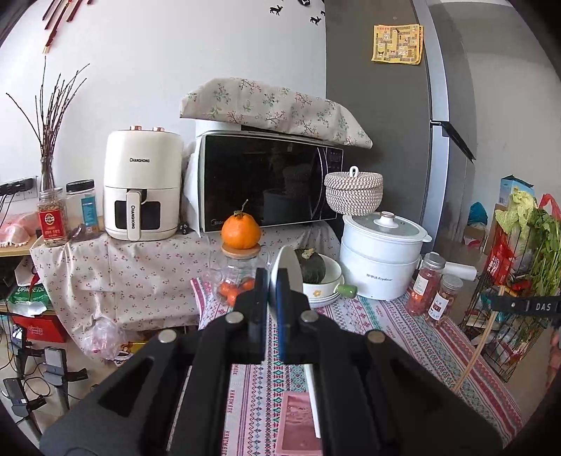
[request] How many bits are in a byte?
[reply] Eight bits
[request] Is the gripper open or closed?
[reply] Nearly closed
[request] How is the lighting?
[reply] The scene is brightly and fairly evenly lit.
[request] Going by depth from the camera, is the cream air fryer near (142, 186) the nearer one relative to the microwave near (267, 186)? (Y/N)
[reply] Y
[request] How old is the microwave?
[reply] I can't tell the microwave's age from a photo.
